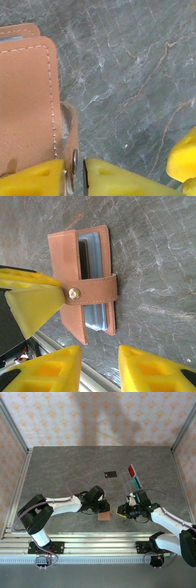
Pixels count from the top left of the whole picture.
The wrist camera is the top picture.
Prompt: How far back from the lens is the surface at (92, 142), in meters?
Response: About 0.168 meters

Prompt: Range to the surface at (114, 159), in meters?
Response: About 0.190 meters

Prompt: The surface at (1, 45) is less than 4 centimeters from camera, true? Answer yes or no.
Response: No

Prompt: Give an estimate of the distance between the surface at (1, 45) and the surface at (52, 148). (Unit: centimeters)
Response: About 4.4 centimeters

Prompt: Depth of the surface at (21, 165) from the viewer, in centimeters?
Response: About 9.4 centimeters

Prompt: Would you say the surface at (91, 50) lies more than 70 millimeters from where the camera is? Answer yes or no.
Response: Yes

